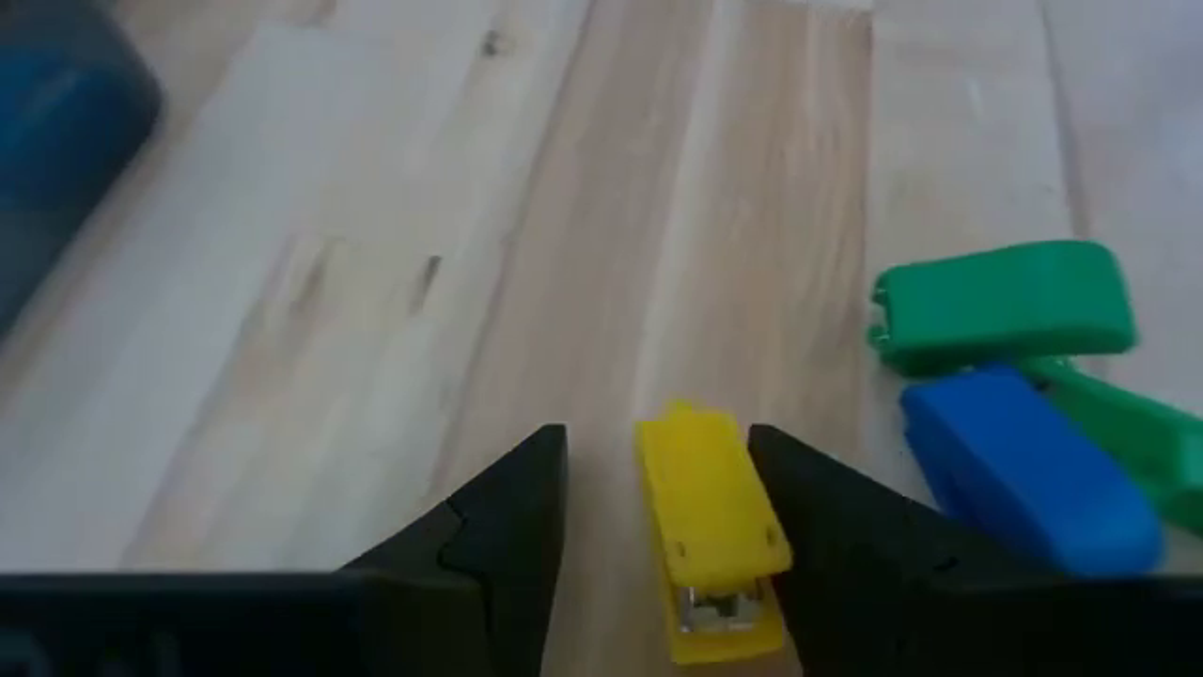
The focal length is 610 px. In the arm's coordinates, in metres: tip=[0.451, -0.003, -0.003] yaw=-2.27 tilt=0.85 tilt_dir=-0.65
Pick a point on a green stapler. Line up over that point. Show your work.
Green stapler: at (1004, 299)
Going straight down, the gripper lands at: (661, 450)
Error right in the picture ≈ 0.060 m
Error up in the picture ≈ 0.020 m
Picture right, in the arm's axes = (cos(yaw), sin(yaw)) = (cos(-2.27), sin(-2.27)) = (-0.644, -0.765)
Picture up, in the arm's axes = (-sin(yaw), cos(yaw)) = (0.765, -0.644)
Move = error right × picture right + error up × picture up = 0.060 × (-0.644, -0.765) + 0.020 × (0.765, -0.644) = (-0.023, -0.059) m
New position = tip + move = (0.451, -0.003) + (-0.023, -0.059) = (0.428, -0.062) m
Distance to move = √((-0.023)² + (-0.059)²) = 0.063 m
Lined up already (within 0.02 m)? 0.063 ≥ 0.02, so no
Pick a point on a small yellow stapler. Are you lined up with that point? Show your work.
Small yellow stapler: at (711, 536)
Going straight down, the gripper lands at: (661, 450)
Error right in the picture ≈ 0.007 m
Error up in the picture ≈ -0.019 m
Picture right, in the arm's axes = (cos(yaw), sin(yaw)) = (cos(-2.27), sin(-2.27)) = (-0.644, -0.765)
Picture up, in the arm's axes = (-sin(yaw), cos(yaw)) = (0.765, -0.644)
Move = error right × picture right + error up × picture up = 0.007 × (-0.644, -0.765) + (-0.019) × (0.765, -0.644) = (-0.019, 0.007) m
New position = tip + move = (0.451, -0.003) + (-0.019, 0.007) = (0.432, 0.004) m
Distance to move = √((-0.019)² + 0.007²) = 0.02025 m
Lined up (within 0.02 m)? 0.02025 ≥ 0.02, so no
